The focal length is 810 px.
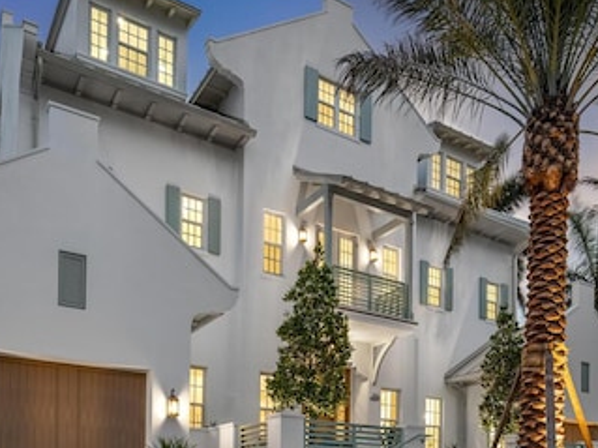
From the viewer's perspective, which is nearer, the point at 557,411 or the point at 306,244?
the point at 557,411

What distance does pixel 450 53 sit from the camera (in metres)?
12.1

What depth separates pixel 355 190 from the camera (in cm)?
2004

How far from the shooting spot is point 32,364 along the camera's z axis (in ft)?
44.9

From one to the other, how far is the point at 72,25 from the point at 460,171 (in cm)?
1345

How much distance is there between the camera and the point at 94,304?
14.2 m

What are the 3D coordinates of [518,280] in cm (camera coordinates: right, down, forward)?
(763, 196, 2820)

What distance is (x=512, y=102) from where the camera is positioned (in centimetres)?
1168

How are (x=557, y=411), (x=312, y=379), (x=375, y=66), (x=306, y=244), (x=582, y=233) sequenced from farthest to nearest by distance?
(x=582, y=233), (x=306, y=244), (x=312, y=379), (x=375, y=66), (x=557, y=411)

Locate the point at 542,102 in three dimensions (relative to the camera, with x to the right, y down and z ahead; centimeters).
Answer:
(328, -163, 1097)

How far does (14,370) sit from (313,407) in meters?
6.30

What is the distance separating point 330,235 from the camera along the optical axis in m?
19.1

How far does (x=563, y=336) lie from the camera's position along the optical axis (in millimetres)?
10433

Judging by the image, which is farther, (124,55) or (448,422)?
(448,422)

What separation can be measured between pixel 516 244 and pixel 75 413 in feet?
58.3

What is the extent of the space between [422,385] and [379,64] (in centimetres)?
1253

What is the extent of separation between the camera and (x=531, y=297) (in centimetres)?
1065

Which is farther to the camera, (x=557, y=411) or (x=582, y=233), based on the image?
(x=582, y=233)

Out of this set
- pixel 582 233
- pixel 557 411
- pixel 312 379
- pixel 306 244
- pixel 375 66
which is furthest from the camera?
pixel 582 233

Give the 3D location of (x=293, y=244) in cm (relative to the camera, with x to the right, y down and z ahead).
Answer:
(-14, 51, 2004)

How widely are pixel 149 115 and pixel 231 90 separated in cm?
267

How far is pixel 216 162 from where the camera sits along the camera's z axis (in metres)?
19.2

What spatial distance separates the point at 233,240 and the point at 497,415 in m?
8.30
